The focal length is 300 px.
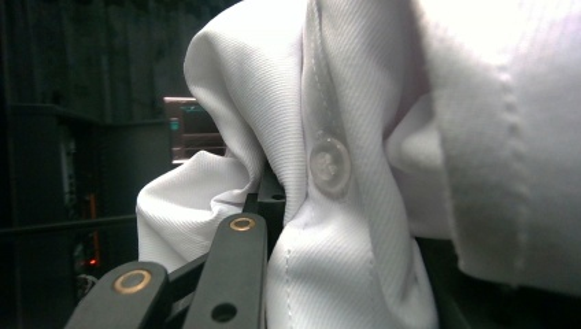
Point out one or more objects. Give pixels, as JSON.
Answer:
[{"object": "cloth", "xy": [356, 206]}, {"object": "button", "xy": [329, 163]}]

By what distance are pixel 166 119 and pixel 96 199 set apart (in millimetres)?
668

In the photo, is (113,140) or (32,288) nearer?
(32,288)

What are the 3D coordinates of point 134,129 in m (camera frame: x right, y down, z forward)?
(-0.845, -0.192, 1.607)

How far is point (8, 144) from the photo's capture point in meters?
0.96

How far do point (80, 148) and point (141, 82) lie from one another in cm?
53.5

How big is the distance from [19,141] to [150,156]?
563 mm

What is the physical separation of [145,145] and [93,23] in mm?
897

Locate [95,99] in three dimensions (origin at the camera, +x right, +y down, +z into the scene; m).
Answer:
(-1.203, -0.403, 1.817)

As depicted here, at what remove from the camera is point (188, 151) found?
1.53 meters

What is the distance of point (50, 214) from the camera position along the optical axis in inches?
44.12

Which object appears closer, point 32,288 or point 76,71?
point 32,288

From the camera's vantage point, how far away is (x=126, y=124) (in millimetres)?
1620

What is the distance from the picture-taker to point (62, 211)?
1156 millimetres

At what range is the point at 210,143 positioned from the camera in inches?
61.11

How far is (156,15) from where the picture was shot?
6.144 feet

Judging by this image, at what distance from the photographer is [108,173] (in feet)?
5.49
